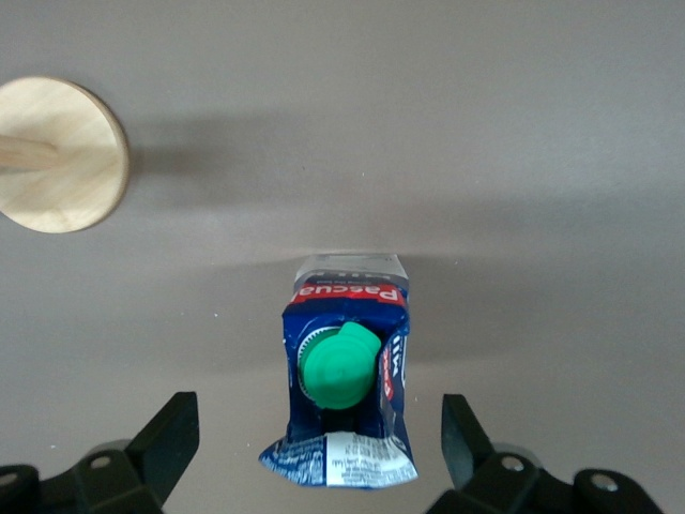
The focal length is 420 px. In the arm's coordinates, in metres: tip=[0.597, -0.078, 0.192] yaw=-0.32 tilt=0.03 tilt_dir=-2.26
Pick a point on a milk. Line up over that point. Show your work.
Milk: pixel (345, 375)
Where the gripper would land: (321, 410)
Offset right in the picture: about 0.010 m
Offset up in the picture: about 0.016 m
Picture right, in the arm's axes = (cos(yaw), sin(yaw)) = (cos(-0.32), sin(-0.32)) = (0.949, -0.315)
Picture up, in the arm's axes = (-sin(yaw), cos(yaw)) = (0.315, 0.949)
Move = offset right * picture right + offset up * picture up = 0.010 * (0.949, -0.315) + 0.016 * (0.315, 0.949) = (0.015, 0.012) m
Goal = tip + move = (0.597, -0.078) + (0.015, 0.012) = (0.612, -0.066) m
Distance to move = sqrt(0.015^2 + 0.012^2) = 0.019 m
Lined up to begin with (within 0.02 m)? 0.019 < 0.02, so yes
